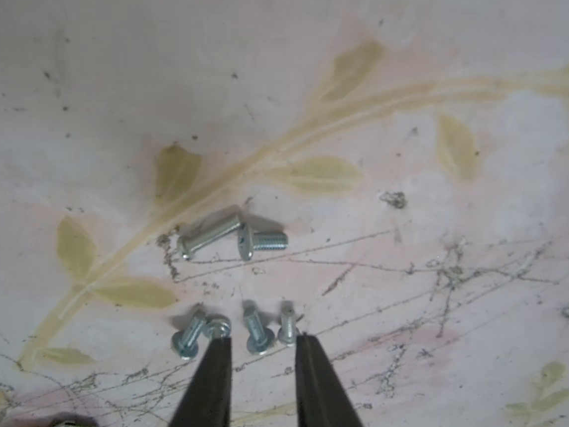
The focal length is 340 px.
How far is it, along the gripper's heading, from the fingertips to the screw seen at (x=228, y=223), in inches? Roughly is fine. 1
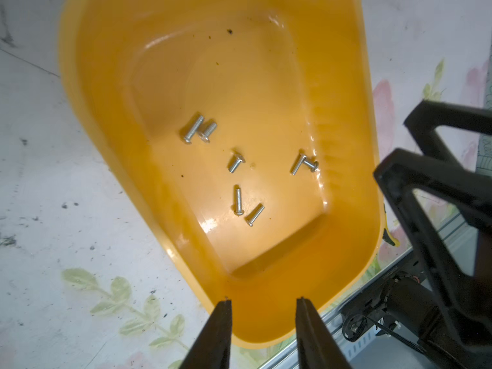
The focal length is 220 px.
How far is it, along the gripper's heading, from the fingertips to the screw seen at (x=200, y=119), in inches? Roughly is fine. 4
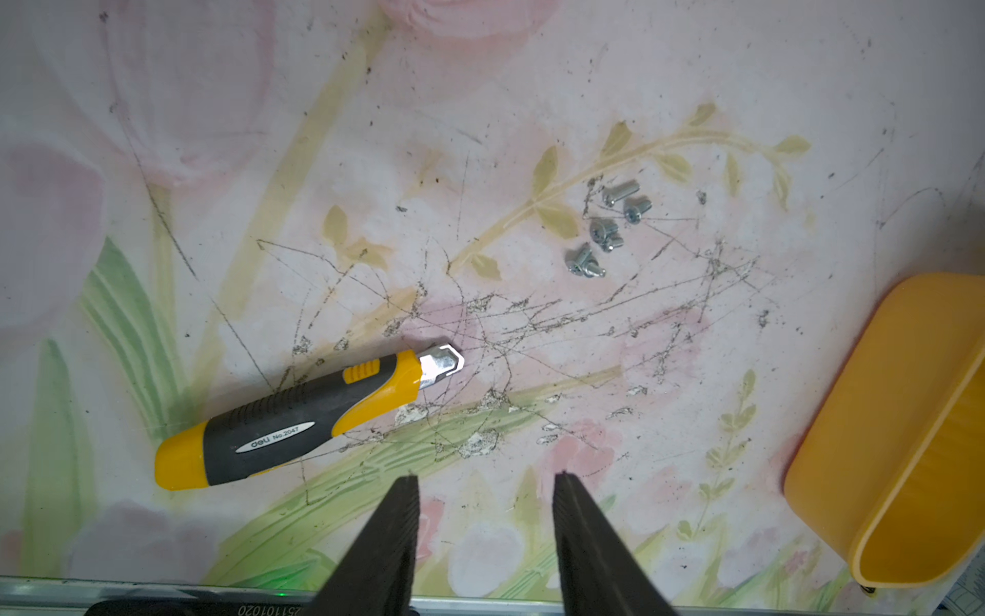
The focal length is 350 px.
How far is it, along the gripper's heading, from the fingertips to the screw seen at (x=613, y=193), in inches? Roughly is fine. 6
